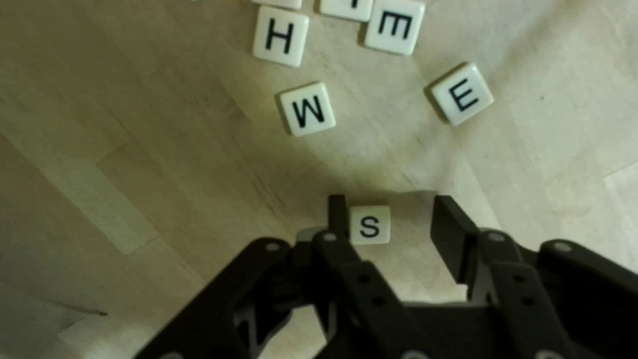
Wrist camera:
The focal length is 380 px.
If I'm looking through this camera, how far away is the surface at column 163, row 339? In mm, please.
around 82 mm
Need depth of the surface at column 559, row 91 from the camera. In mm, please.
around 150 mm
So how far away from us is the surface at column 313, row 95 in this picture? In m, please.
around 0.149 m
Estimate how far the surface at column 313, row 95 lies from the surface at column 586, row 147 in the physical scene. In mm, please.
around 118 mm
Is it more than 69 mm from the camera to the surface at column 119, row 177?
yes
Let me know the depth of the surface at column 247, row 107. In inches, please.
around 6.1 in
